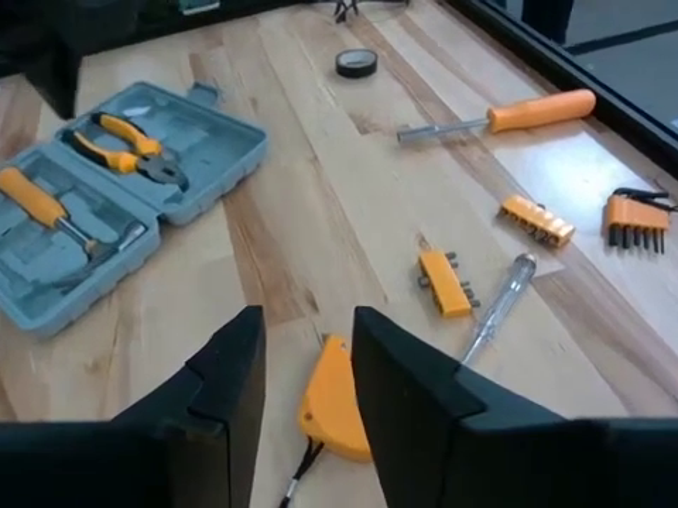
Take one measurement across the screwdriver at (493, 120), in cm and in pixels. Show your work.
Actual size: about 16.7 cm
Edges: (399, 139), (594, 100)
Apparent size = sqrt((594 - 399)^2 + (139 - 100)^2) = 199 px
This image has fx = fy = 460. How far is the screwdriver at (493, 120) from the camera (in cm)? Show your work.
Distance = focal length * actual size / apparent size = 460 * 16.7 / 199 = 38.6 cm
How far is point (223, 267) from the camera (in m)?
0.348
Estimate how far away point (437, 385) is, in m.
0.068
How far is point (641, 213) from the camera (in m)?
0.317
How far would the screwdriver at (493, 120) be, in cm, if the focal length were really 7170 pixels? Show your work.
Distance = focal length * actual size / apparent size = 7170 * 16.7 / 199 = 601.7 cm
